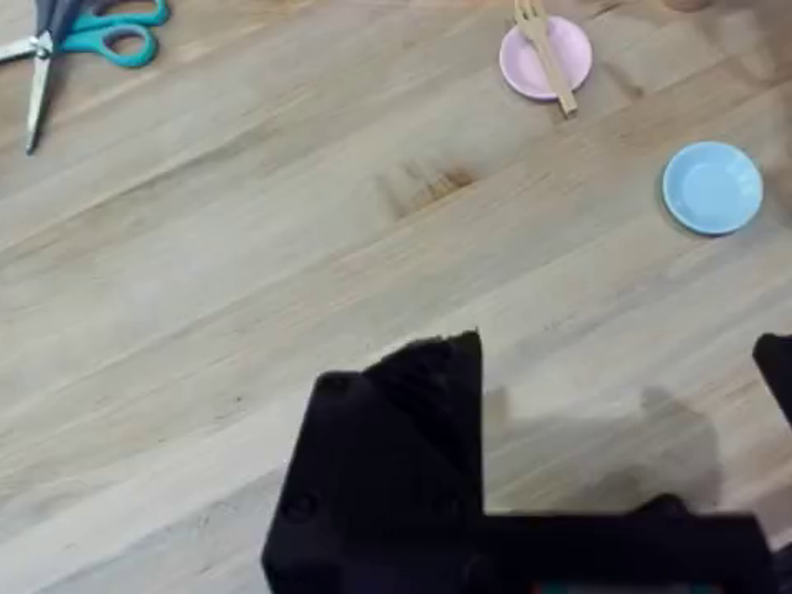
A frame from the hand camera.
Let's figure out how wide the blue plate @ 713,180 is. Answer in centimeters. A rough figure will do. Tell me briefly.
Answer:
A grasp on the blue plate @ 713,180 requires a jaw opening of about 8 centimetres.
